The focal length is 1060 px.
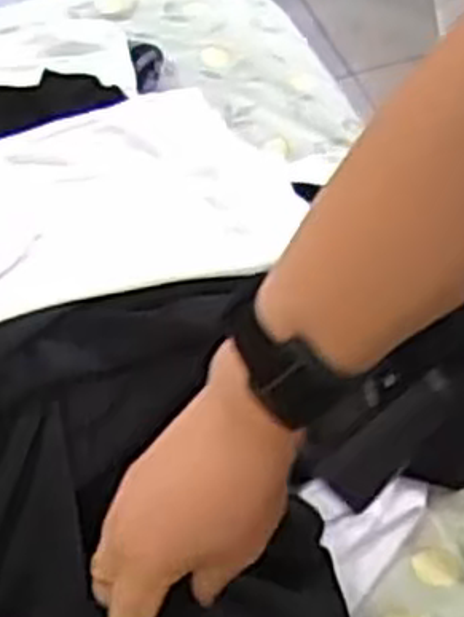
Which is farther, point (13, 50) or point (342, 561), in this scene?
point (13, 50)

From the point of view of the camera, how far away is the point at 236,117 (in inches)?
33.05

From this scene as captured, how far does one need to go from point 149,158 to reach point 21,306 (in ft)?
0.58

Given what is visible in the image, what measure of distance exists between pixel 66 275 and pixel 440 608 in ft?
0.98

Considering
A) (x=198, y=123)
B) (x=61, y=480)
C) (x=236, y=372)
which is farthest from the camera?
(x=198, y=123)

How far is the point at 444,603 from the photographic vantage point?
0.66m

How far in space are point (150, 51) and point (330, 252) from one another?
46.6 centimetres

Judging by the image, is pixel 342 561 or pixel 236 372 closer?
pixel 236 372

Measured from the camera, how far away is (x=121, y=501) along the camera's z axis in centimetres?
50.9

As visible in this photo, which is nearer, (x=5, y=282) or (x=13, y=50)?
(x=5, y=282)

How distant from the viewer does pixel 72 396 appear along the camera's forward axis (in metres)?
0.62

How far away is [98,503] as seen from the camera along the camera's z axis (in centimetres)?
60.7

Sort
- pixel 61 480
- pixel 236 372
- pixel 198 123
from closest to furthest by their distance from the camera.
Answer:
pixel 236 372, pixel 61 480, pixel 198 123

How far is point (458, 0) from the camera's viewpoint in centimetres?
143.8

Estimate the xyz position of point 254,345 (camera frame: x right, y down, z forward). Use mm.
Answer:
(10, 15, 466)

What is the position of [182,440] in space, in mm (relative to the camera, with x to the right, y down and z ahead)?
(-22, 58, 491)

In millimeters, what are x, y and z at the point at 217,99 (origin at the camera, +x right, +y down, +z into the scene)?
(-12, -169, 848)

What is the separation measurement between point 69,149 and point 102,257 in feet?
0.45

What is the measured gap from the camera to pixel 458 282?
0.43 metres

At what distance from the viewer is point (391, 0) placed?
5.580ft

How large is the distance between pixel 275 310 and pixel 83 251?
0.805 ft

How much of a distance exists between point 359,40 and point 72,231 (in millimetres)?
1062

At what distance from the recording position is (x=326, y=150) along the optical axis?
32.29 inches
